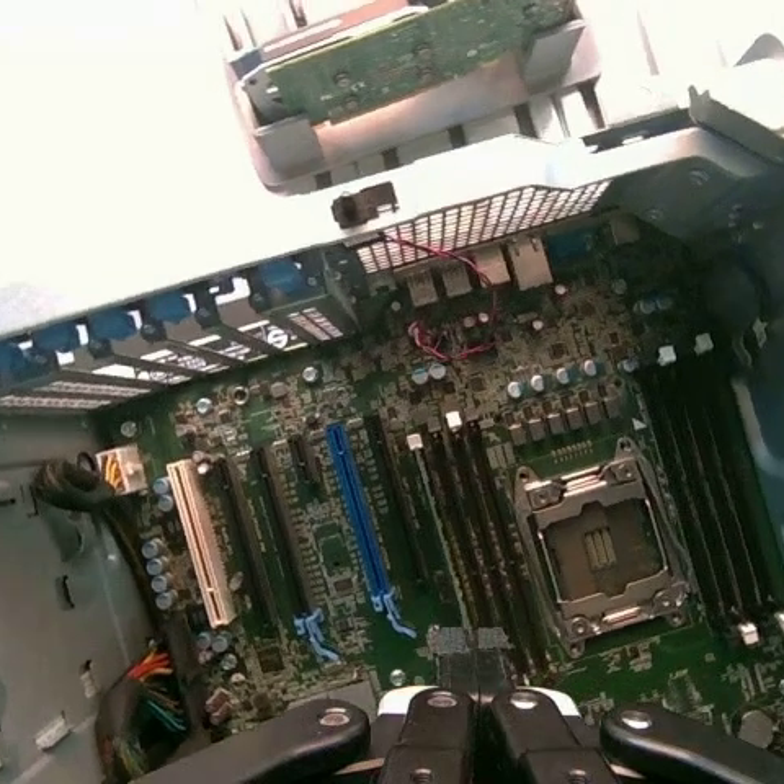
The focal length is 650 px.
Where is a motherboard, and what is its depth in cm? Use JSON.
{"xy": [508, 472], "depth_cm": 34.0}
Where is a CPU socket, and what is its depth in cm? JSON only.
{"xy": [601, 551], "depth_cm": 33.7}
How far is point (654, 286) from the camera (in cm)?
34.5
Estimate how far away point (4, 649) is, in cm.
23.5
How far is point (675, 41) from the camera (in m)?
0.37
